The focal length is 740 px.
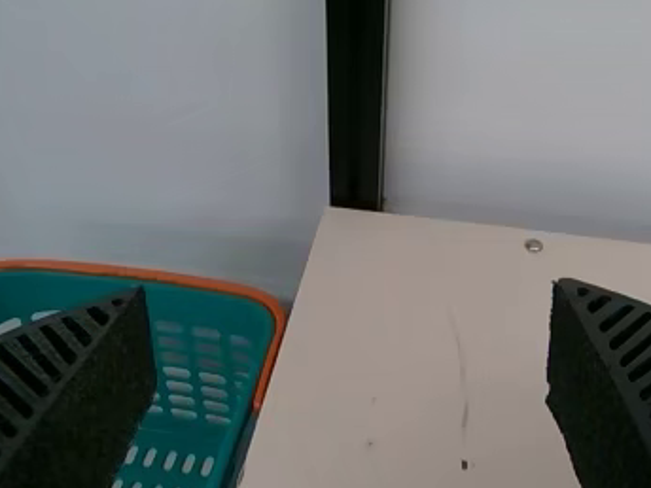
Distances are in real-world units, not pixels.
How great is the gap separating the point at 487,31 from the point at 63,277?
386 millimetres

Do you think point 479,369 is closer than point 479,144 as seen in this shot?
Yes

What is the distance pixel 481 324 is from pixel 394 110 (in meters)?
0.186

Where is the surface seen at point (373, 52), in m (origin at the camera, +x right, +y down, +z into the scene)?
(0.034, -0.131, 0.516)

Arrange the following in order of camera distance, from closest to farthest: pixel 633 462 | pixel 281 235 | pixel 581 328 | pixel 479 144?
pixel 633 462 → pixel 581 328 → pixel 479 144 → pixel 281 235

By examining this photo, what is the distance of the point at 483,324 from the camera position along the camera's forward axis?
19.80 inches

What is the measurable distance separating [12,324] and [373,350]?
32.7cm

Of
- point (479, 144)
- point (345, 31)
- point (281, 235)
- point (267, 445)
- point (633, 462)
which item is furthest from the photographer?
point (281, 235)

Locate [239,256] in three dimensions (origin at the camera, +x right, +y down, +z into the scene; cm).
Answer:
(-8.3, 1.3, 73.9)

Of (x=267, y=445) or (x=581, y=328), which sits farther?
(x=267, y=445)

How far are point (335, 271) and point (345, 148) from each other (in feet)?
0.319

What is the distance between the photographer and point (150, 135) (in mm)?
660

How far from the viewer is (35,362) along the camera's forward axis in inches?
4.32

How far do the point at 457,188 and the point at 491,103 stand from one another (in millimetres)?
84

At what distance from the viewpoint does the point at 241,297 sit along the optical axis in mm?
592

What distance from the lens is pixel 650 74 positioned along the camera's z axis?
0.517 metres

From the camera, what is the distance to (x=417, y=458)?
1.402 ft

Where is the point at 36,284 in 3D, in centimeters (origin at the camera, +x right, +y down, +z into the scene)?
(-23.5, 3.4, 63.0)

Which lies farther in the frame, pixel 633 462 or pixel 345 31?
pixel 345 31

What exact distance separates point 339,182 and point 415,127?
74 millimetres

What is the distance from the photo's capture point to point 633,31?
1.639 feet

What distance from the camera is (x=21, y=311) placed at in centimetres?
64.1

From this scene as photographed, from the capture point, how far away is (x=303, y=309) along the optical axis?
1.704 feet
